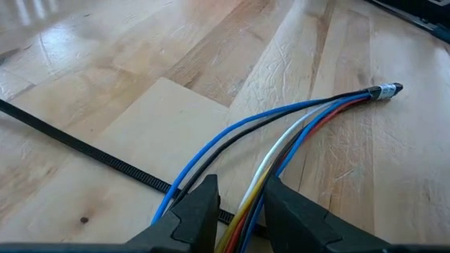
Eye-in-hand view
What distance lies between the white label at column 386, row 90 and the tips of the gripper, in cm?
17.8 cm
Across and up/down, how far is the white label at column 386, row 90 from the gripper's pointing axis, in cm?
13.1 cm to the right; 2.6 cm up
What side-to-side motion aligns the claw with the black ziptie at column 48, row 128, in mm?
95 mm to the left
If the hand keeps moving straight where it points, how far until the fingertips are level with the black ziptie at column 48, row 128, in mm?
29 mm
